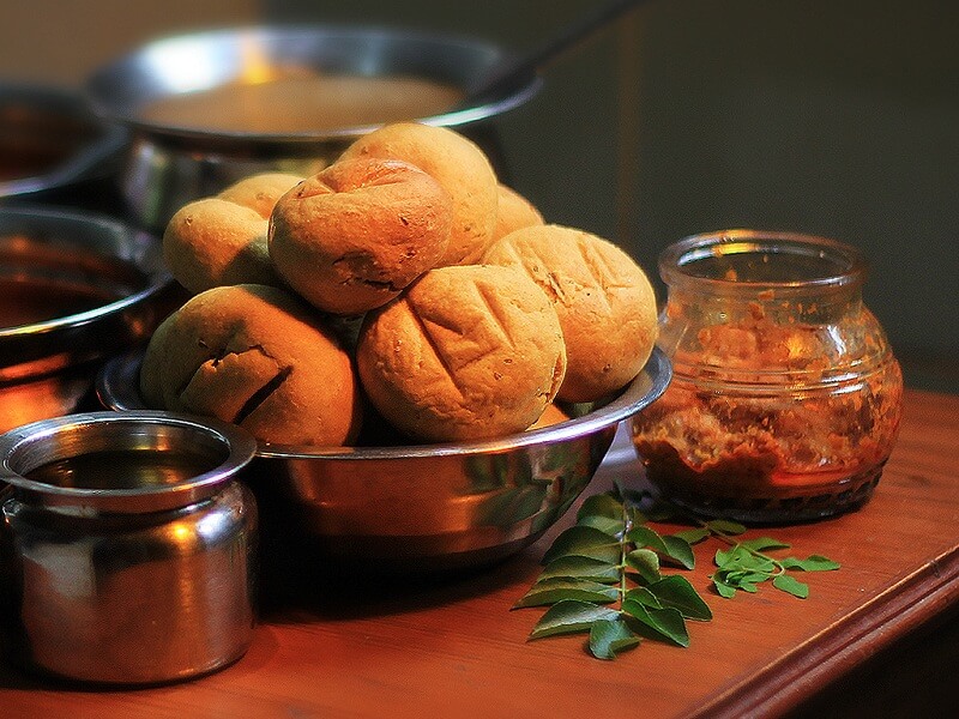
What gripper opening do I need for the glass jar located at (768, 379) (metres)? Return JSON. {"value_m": 0.101}
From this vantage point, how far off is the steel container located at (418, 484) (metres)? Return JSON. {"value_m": 0.670}
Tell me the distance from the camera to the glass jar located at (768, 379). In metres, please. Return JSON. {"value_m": 0.763}
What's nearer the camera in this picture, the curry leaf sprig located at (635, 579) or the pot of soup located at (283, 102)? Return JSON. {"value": "curry leaf sprig"}
